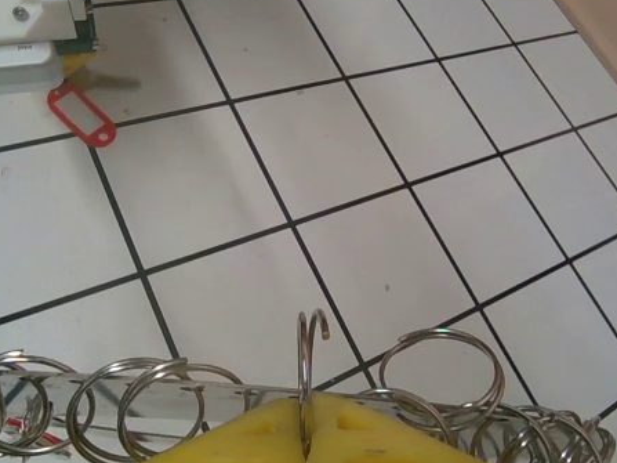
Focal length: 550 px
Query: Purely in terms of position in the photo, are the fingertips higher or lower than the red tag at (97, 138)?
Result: The fingertips are lower in the photo.
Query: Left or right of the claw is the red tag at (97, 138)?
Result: Pretty sure it's left.
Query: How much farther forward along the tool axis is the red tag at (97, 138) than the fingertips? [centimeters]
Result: 25.7 cm in the pointing direction.
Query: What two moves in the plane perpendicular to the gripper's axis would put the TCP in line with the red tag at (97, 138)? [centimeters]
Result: The gripper should go 12.5 cm left and 2.8 cm down.
